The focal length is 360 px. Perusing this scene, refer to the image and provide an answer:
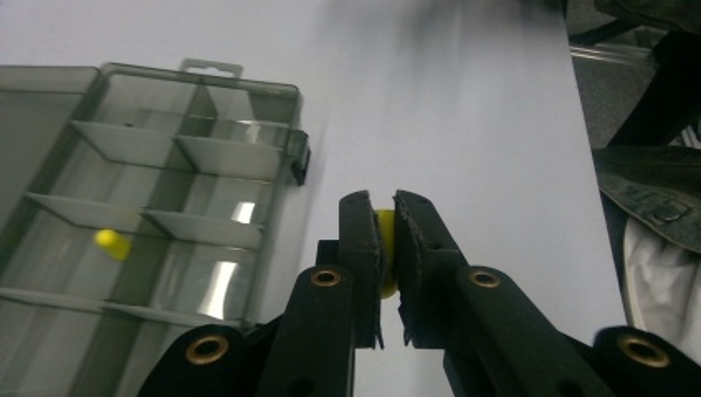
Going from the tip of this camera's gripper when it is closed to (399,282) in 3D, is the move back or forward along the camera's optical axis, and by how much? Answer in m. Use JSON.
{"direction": "back", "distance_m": 0.018}

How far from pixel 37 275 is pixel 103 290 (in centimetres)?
3.9

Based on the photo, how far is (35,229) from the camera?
201 millimetres

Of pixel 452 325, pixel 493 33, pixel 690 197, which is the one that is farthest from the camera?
pixel 690 197

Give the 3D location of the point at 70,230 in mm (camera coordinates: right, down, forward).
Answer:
(-174, 20, 220)

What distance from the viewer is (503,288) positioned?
68 millimetres

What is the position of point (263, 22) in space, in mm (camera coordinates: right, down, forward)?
(-77, -156, 316)

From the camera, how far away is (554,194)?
0.256m

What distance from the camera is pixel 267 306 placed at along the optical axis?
0.211 meters

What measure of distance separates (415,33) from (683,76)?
0.339m

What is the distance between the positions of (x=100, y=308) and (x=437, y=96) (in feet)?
0.858

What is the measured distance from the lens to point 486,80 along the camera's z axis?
0.300 m

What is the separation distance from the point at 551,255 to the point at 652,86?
14.77 inches

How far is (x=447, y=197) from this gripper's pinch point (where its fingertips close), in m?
0.148

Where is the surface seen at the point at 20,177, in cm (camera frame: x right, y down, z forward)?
(-21.5, -1.4, 23.2)

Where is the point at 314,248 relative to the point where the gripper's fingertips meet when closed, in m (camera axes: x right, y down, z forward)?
(-0.032, 0.024, 0.115)

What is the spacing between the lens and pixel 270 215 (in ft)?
0.649

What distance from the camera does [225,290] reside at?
21.2 centimetres

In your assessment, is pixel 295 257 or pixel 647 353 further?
pixel 295 257

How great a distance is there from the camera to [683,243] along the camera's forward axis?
32.2 centimetres

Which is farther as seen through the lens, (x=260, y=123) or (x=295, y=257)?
(x=260, y=123)

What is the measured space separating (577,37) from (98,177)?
1.638 m

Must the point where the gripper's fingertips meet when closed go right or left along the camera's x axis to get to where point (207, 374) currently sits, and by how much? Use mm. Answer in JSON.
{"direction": "left", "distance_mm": 30}

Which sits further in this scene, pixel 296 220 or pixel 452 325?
pixel 296 220

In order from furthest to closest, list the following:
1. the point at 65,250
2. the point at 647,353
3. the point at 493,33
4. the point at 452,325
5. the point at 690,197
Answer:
the point at 690,197 > the point at 493,33 > the point at 65,250 > the point at 452,325 > the point at 647,353

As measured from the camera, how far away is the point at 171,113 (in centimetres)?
26.2

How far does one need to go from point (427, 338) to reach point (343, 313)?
0.097ft
